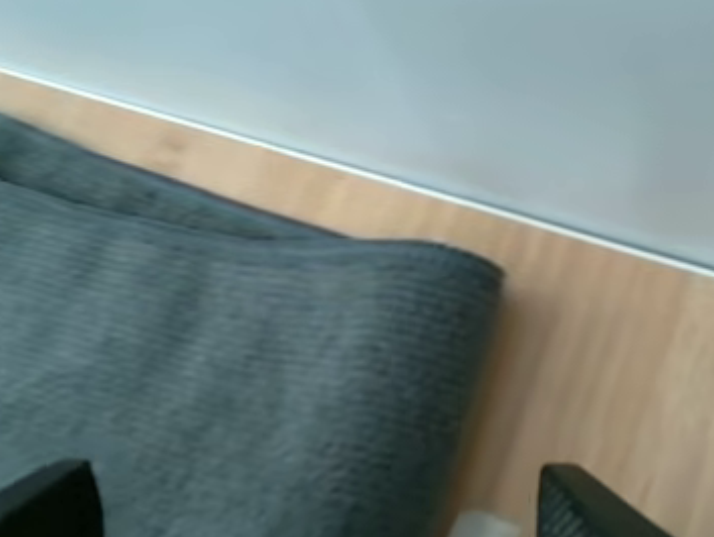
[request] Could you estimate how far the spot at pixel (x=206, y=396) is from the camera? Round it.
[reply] About 7 inches
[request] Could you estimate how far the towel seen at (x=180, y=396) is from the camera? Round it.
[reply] About 8 inches
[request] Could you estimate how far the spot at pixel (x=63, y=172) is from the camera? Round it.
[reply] About 9 inches
